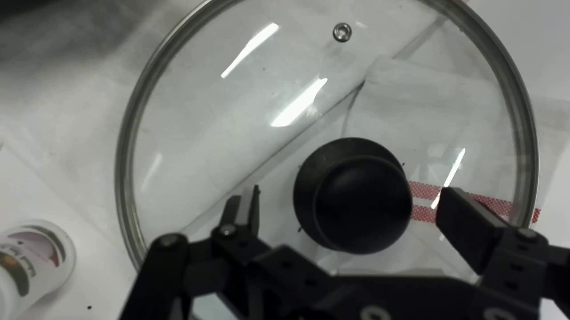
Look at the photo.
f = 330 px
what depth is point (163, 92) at 186 millimetres
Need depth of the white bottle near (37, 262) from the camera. 165 millimetres
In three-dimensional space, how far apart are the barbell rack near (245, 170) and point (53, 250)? No barbell rack in this image
